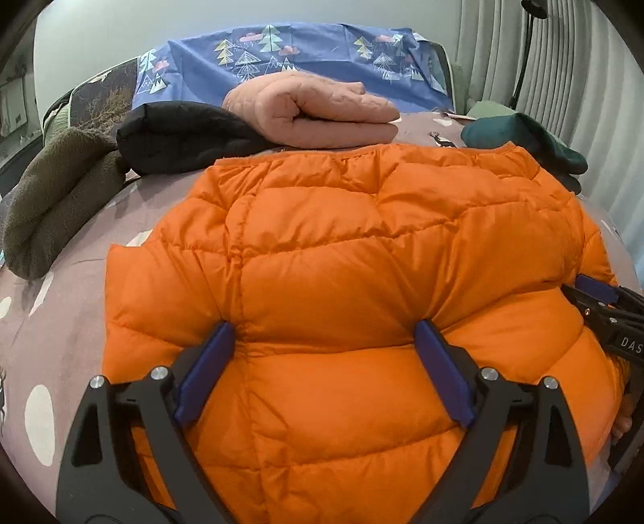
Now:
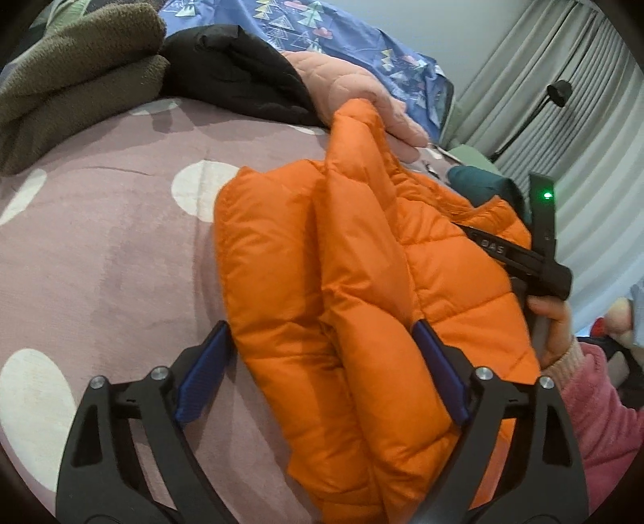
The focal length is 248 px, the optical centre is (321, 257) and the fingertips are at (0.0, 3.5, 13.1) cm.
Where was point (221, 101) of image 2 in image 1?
[165, 169]
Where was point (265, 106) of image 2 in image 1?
[201, 156]
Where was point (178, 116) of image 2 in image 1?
[134, 197]
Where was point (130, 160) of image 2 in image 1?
[96, 250]
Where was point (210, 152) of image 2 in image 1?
[147, 223]
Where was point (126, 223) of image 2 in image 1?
[85, 300]
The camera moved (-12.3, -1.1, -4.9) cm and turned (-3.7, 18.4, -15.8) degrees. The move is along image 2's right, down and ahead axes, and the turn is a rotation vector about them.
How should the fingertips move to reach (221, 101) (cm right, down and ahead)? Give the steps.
In image 1: (165, 169)
Lens distortion: too large to triangulate
Depth ≈ 23.0 cm
Right of the camera ≈ -11.7 cm
Down from the camera ≈ -18.3 cm
From the fingertips = (right, down, depth) − fingertips = (-11.7, -18.3, 23.0) − (0.0, 3.5, 13.1) = (-11.7, -21.8, 9.9) cm
Between the fingers? no
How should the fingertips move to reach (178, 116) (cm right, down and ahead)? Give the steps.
In image 1: (134, 197)
Lens distortion: too large to triangulate
Depth ≈ 20.7 cm
Right of the camera ≈ -15.9 cm
Down from the camera ≈ -15.7 cm
From the fingertips = (right, down, depth) − fingertips = (-15.9, -15.7, 20.7) − (0.0, 3.5, 13.1) = (-15.9, -19.2, 7.6) cm
Between the fingers? no
